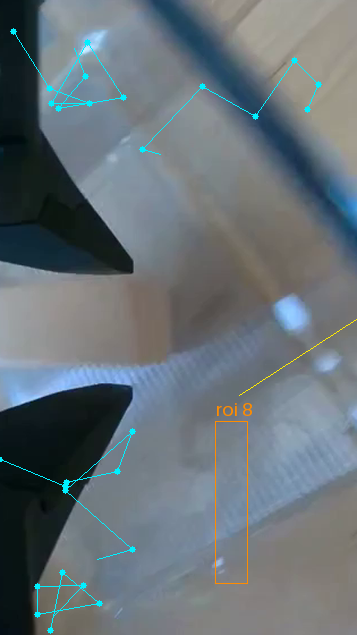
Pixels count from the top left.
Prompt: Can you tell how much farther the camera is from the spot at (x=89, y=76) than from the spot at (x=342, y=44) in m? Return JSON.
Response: {"answer_m": 0.036}

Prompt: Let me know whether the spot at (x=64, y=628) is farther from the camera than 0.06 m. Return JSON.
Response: {"answer": true}

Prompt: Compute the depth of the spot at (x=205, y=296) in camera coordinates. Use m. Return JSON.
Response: {"answer_m": 0.129}

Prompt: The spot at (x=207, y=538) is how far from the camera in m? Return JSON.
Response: {"answer_m": 0.121}

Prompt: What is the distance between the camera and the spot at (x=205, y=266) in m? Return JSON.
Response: {"answer_m": 0.131}

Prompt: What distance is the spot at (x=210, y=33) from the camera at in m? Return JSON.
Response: {"answer_m": 0.136}

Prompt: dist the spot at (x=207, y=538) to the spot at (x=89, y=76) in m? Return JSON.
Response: {"answer_m": 0.187}

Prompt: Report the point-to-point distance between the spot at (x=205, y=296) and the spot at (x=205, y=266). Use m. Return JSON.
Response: {"answer_m": 0.011}

